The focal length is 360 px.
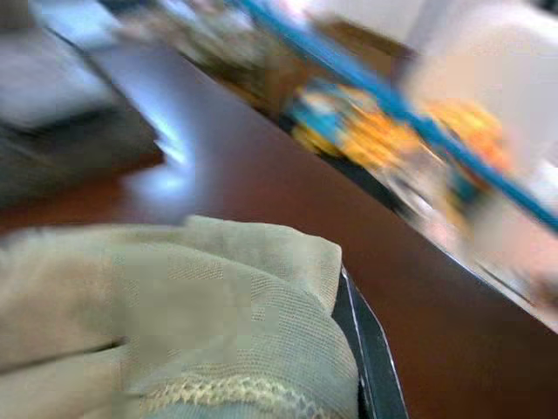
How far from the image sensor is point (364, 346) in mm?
72

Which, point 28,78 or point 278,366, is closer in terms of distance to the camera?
point 278,366

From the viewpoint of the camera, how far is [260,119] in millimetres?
393

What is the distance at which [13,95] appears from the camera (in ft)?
0.958

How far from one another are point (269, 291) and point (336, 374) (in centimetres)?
2.1

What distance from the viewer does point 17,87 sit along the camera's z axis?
0.299 metres

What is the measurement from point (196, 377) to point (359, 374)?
3.0 centimetres

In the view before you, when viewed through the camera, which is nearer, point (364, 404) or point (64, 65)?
point (364, 404)

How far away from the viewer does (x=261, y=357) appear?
0.062 m

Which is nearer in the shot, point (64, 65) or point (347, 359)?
point (347, 359)

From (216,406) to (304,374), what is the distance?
0.052 feet

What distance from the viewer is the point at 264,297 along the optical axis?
7.4 centimetres

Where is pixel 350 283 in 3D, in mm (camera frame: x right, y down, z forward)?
(17, 19, 89)

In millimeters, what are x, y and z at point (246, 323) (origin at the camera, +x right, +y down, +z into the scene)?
(-7, 23, 71)

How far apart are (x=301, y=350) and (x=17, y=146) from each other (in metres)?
0.326

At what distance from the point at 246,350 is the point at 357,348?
0.022 metres

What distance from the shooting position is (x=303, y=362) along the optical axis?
61 millimetres

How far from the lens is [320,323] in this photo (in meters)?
0.067

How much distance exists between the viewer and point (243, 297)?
7.7 cm

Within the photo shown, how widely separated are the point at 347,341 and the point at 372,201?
24.0 cm

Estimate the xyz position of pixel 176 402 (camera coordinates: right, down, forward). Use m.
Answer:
(-0.019, 0.035, 0.063)
